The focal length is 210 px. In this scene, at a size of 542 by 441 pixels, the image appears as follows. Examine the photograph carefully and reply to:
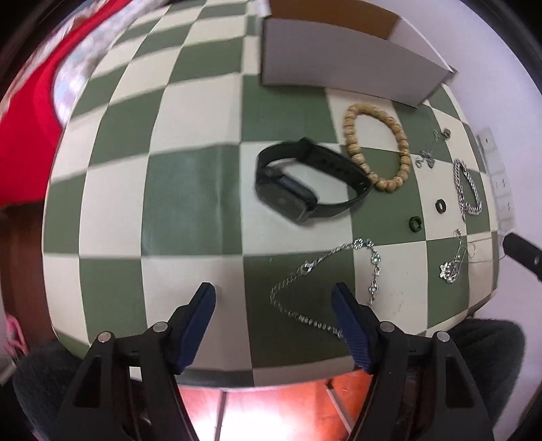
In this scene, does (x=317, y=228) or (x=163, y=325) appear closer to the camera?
(x=163, y=325)

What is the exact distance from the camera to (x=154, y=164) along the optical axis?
109 millimetres

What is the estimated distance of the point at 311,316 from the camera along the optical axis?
105mm

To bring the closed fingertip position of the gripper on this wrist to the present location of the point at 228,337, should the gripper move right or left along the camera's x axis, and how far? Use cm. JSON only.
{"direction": "left", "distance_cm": 2.4}

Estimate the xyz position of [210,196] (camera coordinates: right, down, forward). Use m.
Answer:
(-0.034, -0.018, 0.109)

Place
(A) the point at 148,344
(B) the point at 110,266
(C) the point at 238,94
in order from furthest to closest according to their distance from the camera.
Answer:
(C) the point at 238,94 → (B) the point at 110,266 → (A) the point at 148,344

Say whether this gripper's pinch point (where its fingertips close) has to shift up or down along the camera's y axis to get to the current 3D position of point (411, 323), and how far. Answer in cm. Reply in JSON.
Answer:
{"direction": "down", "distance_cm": 2.9}

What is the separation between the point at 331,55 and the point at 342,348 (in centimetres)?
18.7

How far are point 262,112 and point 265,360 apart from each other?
15.1cm

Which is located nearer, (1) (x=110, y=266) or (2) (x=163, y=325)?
(2) (x=163, y=325)

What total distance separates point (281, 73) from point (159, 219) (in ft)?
0.42

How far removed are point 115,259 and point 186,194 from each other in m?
0.06

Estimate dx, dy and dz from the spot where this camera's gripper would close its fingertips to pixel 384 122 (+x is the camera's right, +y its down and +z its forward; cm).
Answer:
(8.9, -11.9, 0.0)

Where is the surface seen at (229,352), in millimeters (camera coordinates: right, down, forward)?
(-24, 67, 98)

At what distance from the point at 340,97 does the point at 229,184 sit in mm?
111

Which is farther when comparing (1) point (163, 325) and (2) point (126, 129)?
(2) point (126, 129)

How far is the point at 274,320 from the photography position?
10.3cm

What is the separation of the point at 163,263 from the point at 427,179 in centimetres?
19.3

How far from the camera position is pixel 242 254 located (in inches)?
4.20

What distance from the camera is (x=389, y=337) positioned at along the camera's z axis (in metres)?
0.07

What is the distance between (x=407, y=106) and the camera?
0.458 feet

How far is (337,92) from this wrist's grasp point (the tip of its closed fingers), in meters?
0.15

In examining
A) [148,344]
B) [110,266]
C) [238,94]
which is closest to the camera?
[148,344]

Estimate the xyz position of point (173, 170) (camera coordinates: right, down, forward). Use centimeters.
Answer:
(-5.9, -3.5, 11.0)

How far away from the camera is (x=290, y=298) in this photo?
10.5 cm

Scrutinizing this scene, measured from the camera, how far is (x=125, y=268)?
0.323ft

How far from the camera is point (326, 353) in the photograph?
0.334ft
